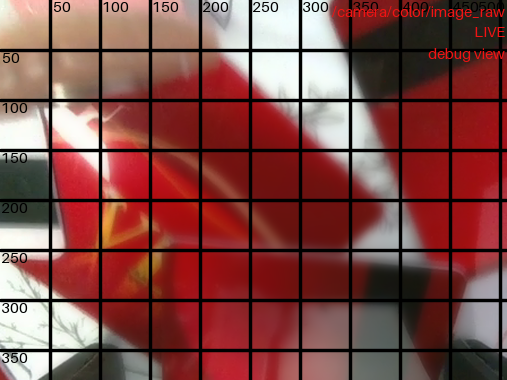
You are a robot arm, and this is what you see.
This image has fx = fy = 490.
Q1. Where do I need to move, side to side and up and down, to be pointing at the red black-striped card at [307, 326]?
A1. Right: 0.1 in / up: 0.4 in

